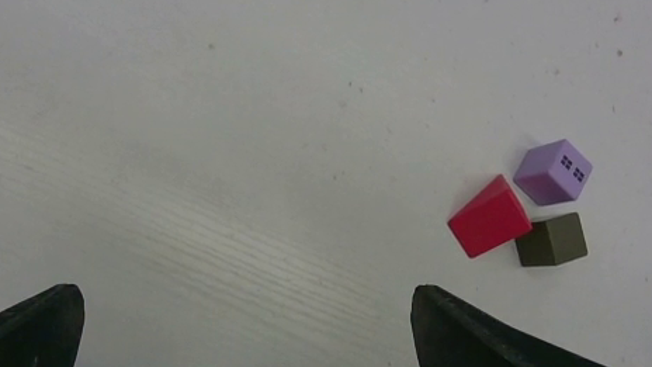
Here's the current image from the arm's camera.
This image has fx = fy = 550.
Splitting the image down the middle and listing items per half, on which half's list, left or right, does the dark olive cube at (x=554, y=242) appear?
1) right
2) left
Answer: 1
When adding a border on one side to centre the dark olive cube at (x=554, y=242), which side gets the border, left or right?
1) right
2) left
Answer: 1
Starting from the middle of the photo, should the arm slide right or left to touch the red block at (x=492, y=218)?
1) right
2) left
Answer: 1
